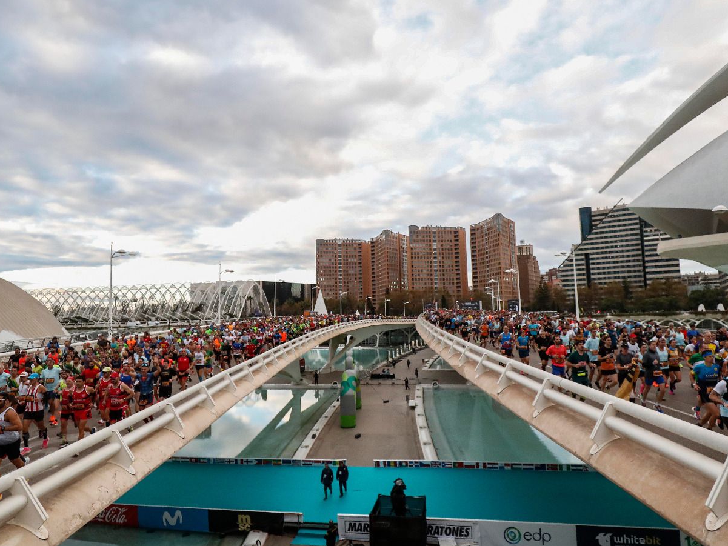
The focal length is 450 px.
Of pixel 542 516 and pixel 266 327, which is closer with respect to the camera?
pixel 542 516

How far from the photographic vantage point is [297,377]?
34.4 meters

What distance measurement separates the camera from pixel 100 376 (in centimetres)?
1233

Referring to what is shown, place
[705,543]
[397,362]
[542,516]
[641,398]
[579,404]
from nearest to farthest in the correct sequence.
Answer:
1. [705,543]
2. [579,404]
3. [542,516]
4. [641,398]
5. [397,362]

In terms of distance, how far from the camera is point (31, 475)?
14.7 feet

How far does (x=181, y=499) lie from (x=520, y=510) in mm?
8259

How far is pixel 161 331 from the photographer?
34960mm

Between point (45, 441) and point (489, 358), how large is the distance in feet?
32.6

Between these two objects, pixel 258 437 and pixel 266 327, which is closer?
pixel 258 437

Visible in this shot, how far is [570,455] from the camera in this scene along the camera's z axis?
14076 millimetres

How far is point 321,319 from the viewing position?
48.4 metres

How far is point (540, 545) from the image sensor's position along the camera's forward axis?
9.29m

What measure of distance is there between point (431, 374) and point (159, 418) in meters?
29.5

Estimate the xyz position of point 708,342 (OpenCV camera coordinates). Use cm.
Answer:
(1081, 217, 1401)

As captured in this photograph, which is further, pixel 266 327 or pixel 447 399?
pixel 266 327

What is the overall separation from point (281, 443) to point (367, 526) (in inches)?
396

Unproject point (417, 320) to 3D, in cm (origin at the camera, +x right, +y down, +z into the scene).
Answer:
(485, 425, 4022)

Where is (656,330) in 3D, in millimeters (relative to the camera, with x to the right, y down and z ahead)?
(13374, 2630, 20457)

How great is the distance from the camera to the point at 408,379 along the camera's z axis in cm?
3474

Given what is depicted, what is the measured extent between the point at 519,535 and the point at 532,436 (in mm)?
7275

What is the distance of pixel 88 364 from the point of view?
1254 cm

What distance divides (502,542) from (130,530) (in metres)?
8.45

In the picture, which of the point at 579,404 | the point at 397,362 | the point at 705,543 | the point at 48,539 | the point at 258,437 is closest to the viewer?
the point at 705,543
